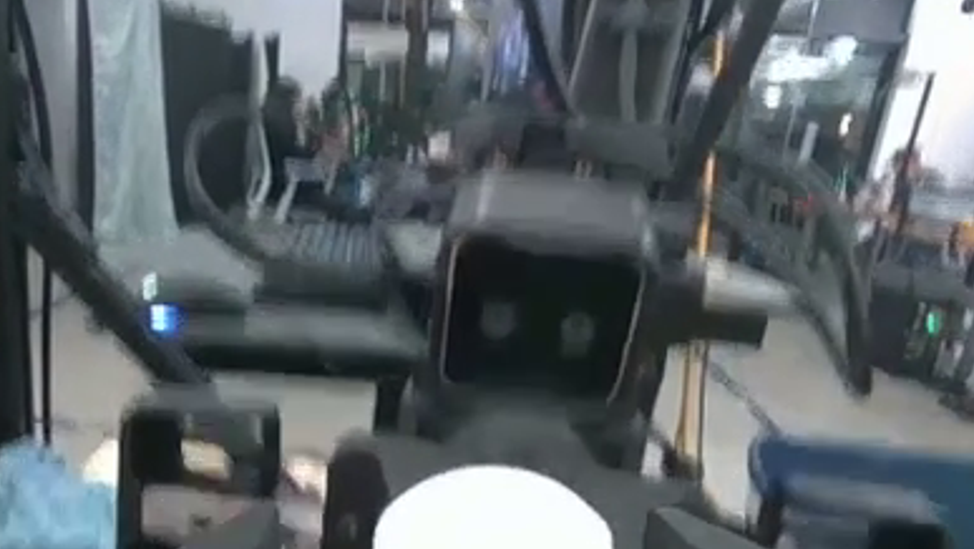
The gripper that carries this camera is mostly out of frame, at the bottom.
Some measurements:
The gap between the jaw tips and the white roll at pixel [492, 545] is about 0.4 inches.
